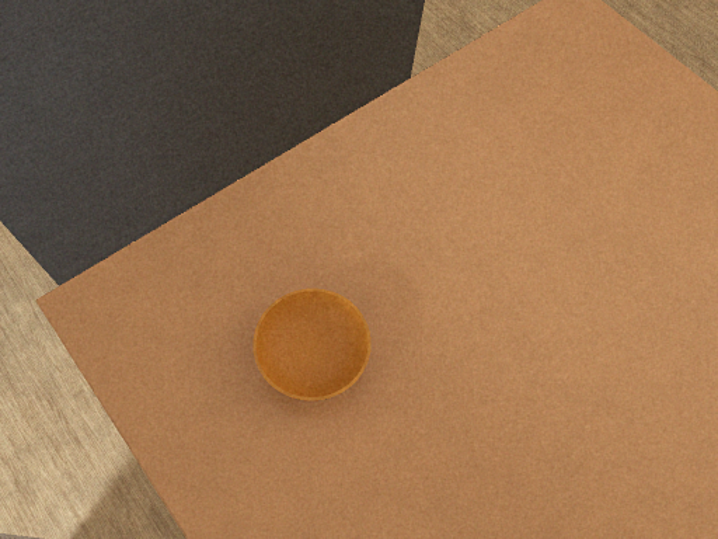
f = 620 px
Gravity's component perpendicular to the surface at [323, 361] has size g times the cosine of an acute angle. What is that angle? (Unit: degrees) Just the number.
0
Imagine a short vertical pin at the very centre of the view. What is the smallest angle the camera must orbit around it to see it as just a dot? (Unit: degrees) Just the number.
26
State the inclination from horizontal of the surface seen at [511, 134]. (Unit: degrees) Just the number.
0
